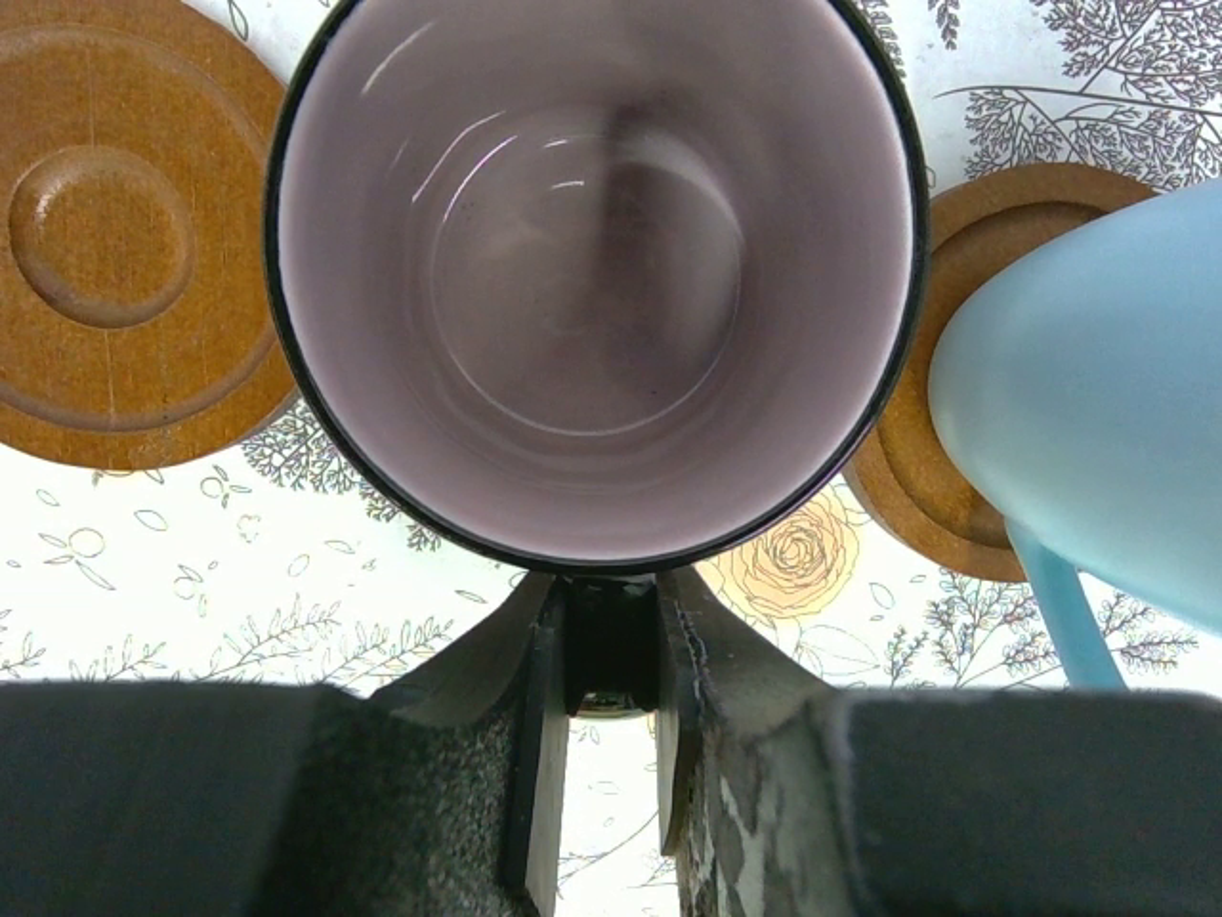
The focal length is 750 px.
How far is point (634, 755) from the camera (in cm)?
21.5
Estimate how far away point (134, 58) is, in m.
0.17
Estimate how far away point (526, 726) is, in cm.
6.1
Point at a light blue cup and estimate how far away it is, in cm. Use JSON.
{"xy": [1075, 373], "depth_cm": 12.4}
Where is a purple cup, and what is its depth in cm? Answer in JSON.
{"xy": [596, 247], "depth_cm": 14.7}
